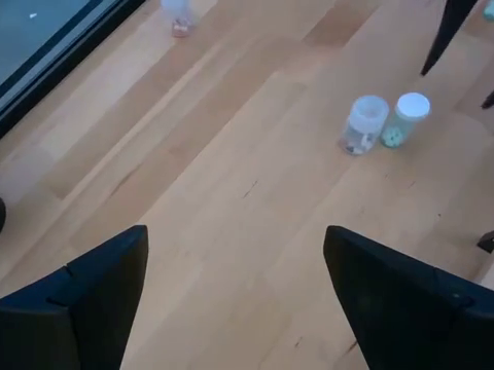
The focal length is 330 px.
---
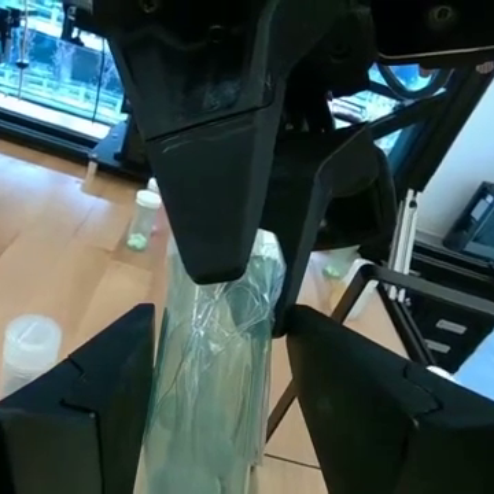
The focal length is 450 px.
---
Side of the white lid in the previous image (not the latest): right.
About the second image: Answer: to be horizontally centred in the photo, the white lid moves right.
